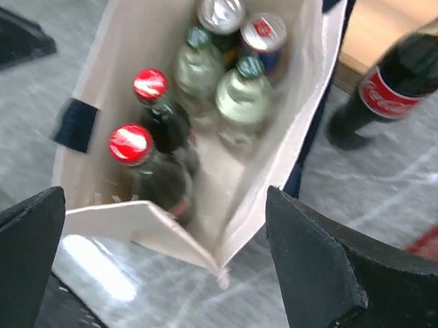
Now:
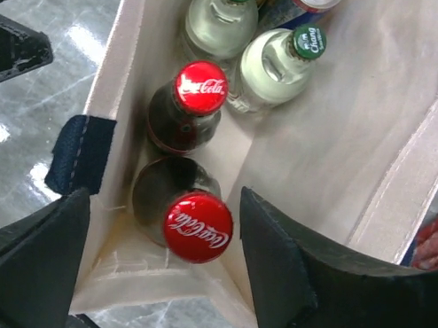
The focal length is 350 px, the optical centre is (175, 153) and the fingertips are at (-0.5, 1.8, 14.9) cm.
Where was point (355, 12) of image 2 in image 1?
[297, 51]
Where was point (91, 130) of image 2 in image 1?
[81, 109]
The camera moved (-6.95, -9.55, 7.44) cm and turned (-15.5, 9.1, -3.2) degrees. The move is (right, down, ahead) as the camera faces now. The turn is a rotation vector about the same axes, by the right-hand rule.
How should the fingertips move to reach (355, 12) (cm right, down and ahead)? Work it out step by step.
Same point in image 1: (297, 51)
Lens distortion: small
Corrected for the turn = (297, 51) rotated by (15.5, -9.1, 3.2) degrees = (257, -49)
Disparity in x = 257 − 355 = -98 px
Pixels from centre = 257 − 175 = 82 px
Depth = (focal length × move right − pixels from centre × move ahead) / disparity = (350 × (-6.95) − 82 × 7.44) / (-98) = (-2432.5 − 610.08) / (-98) = -3042.58 / (-98) = 31.0 cm
Right of the camera ≈ 16.2 cm
Down from the camera ≈ -12.6 cm
Offset = (right, down, depth) − fingertips = (16.2, -12.6, 31.0) − (-0.5, 1.8, 14.9) = (16.7, -14.4, 16.1) cm
Is that point where the fingertips would close? no
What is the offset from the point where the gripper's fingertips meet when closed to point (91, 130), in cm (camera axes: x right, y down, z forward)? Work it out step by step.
Same point in image 1: (81, 109)
Lens distortion: small
Corrected for the turn = (81, 109) rotated by (15.5, -9.1, 3.2) degrees = (13, -7)
Disparity in y = -7 − 130 = -137 px
Pixels from centre = -7 − 153 = -160 px
Depth = (focal length × move down − pixels from centre × move ahead) / disparity = (350 × (-9.55) − (-160) × 7.44) / (-137) = (-3342.5 − (-1190.4)) / (-137) = -2152.1 / (-137) = 15.7 cm
Right of the camera = (x − centre x) × depth / focal length = (91 − 175) × 15.7 / 350 = -3.8 cm
Down from the camera = (y − centre y) × depth / focal length = (130 − 153) × 15.7 / 350 = -1.0 cm
Offset = (right, down, depth) − fingertips = (-3.8, -1.0, 15.7) − (-0.5, 1.8, 14.9) = (-3.3, -2.8, 0.8) cm
Is that point where the fingertips would close? no
